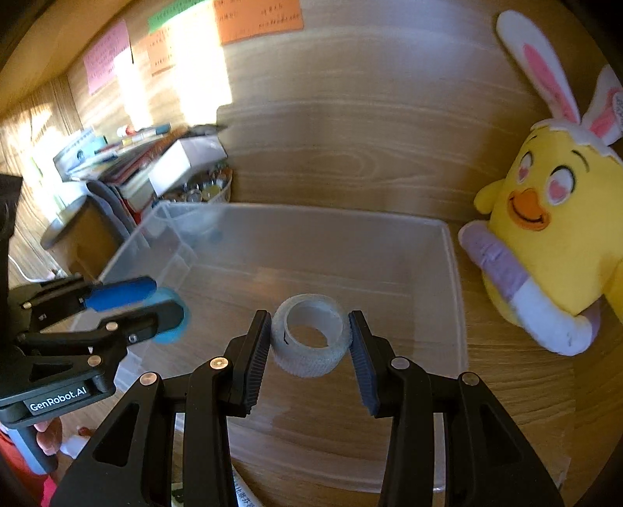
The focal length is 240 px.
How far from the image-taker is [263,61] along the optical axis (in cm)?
17.7

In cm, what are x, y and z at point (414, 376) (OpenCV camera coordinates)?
(3.7, 4.0, 6.9)

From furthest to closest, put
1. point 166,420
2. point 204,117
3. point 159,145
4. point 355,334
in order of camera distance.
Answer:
point 204,117, point 159,145, point 355,334, point 166,420

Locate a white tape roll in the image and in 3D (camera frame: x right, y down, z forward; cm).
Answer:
(309,335), at (0.1, 5.8, 17.6)

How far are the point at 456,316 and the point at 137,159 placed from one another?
0.335 meters

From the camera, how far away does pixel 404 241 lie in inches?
6.58

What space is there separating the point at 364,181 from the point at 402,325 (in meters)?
0.160

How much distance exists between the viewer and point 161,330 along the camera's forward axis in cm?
11.7

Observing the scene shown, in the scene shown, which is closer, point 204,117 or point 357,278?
point 357,278

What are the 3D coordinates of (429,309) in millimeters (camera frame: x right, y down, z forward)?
(88, 37, 154)

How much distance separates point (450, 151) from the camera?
0.196m

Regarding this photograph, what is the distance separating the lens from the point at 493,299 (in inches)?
6.14

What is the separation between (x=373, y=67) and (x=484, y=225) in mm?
170

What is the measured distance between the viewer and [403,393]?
63 mm

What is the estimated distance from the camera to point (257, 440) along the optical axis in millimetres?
130

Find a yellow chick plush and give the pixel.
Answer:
(552, 242)

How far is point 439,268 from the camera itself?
0.469 feet

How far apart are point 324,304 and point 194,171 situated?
0.212m

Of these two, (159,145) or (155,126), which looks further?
(155,126)
